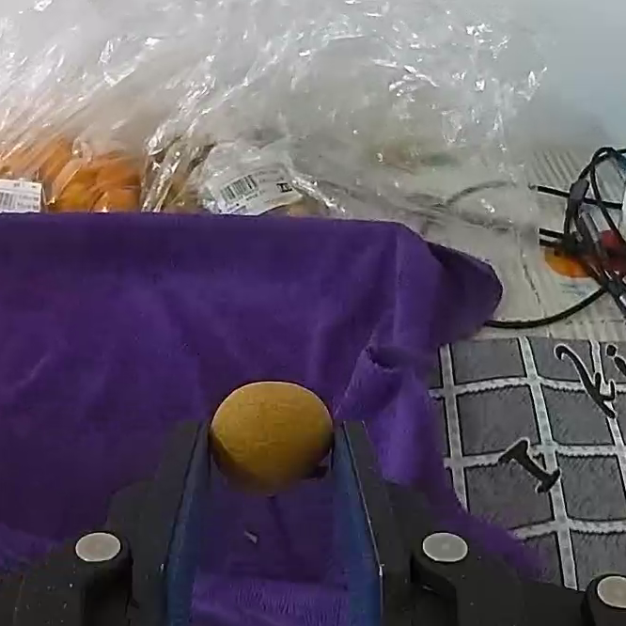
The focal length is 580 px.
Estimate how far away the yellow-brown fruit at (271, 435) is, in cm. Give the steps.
Real span ≈ 2.3 cm
Edges: (248, 384), (294, 483)
Apparent span = √((294 - 248)² + (483 - 384)²) = 109 px
Depth = focal length · real span / apparent span = 580 · 2.3 / 109 = 12.2 cm
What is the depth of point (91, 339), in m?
0.312
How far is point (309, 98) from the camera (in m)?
0.365
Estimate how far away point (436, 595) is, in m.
0.069
